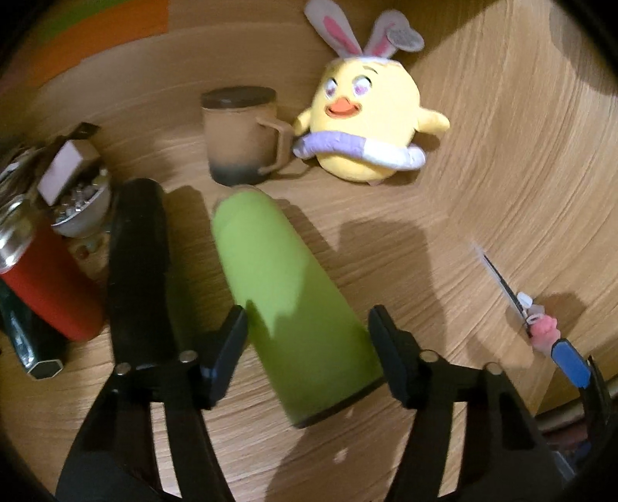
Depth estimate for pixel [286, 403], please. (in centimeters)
Around 9.4 centimeters.
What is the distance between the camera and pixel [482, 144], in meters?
Estimated at 0.209 meters.
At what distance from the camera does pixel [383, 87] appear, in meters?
I'd estimate 0.212 meters.
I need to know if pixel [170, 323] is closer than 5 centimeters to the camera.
no
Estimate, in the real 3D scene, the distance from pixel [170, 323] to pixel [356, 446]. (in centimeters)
approx 14.0 centimeters
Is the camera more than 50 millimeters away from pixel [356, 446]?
yes
